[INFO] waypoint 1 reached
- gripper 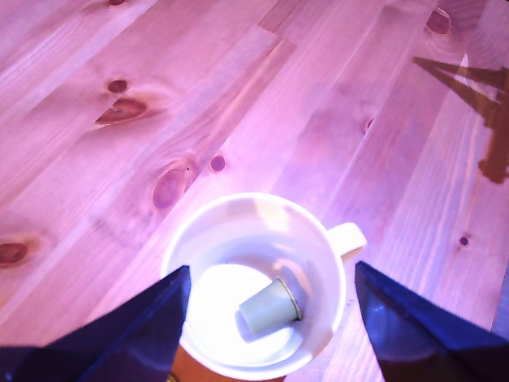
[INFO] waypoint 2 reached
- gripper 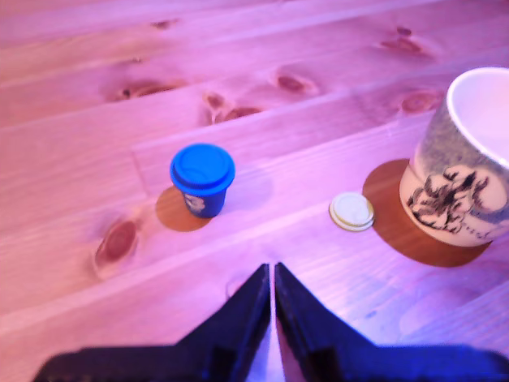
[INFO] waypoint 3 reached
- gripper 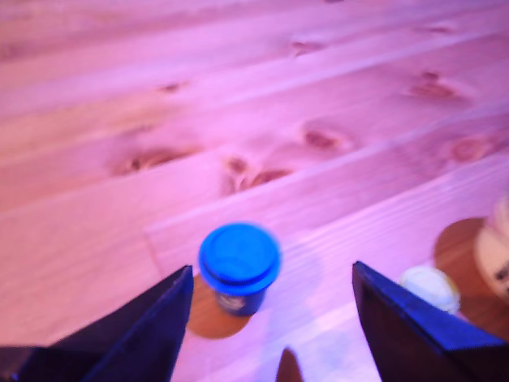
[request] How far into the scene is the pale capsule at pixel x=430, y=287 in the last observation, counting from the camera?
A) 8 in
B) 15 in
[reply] A)
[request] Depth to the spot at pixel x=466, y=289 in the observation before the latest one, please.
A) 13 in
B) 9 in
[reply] B)
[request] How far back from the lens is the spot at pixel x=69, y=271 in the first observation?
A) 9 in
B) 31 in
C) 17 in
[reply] A)
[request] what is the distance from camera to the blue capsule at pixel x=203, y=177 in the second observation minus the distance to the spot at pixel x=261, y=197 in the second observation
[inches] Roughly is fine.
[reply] -2 in
